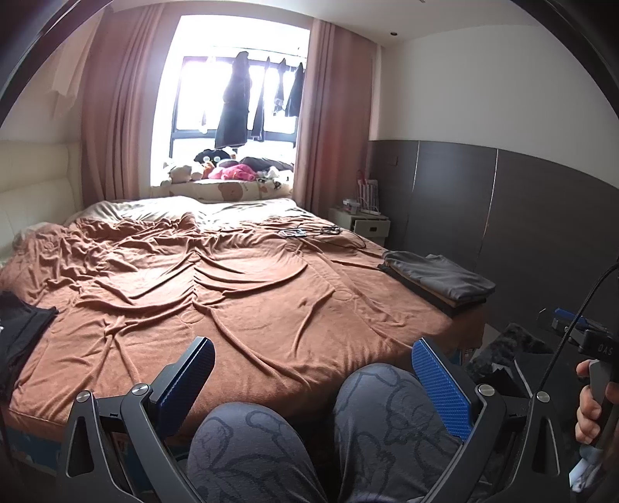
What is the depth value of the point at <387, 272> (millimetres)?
802 millimetres.
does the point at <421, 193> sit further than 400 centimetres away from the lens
Nope.
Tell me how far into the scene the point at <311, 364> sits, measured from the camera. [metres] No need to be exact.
0.39 metres.
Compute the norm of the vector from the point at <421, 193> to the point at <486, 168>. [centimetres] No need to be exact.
62 centimetres.
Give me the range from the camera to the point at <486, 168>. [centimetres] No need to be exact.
118 centimetres.
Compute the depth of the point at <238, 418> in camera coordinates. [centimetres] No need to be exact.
26 centimetres.
